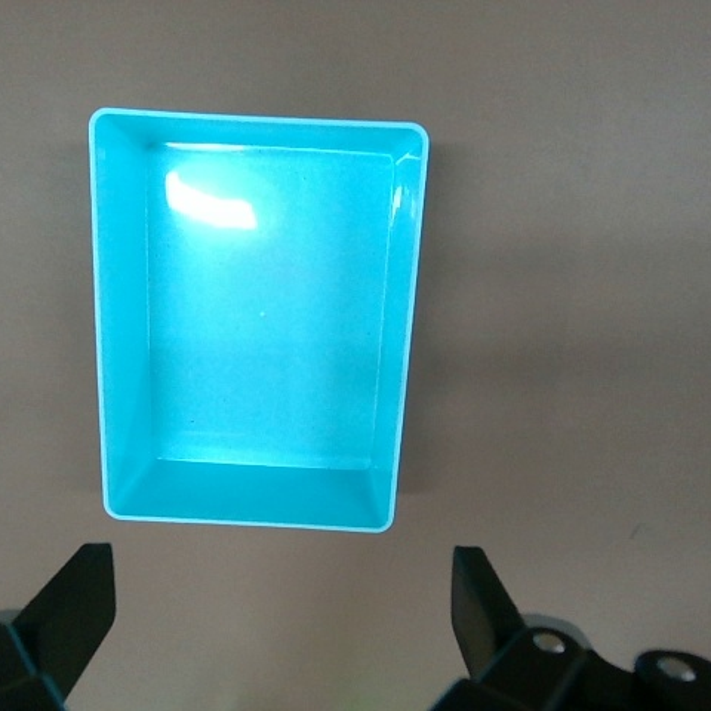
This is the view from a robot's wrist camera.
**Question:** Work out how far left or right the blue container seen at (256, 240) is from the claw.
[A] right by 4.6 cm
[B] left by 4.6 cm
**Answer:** B

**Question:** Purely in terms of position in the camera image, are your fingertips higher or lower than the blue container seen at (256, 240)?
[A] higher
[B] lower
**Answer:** B

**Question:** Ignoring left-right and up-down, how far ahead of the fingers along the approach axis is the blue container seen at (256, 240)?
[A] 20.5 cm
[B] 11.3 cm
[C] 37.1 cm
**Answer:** C

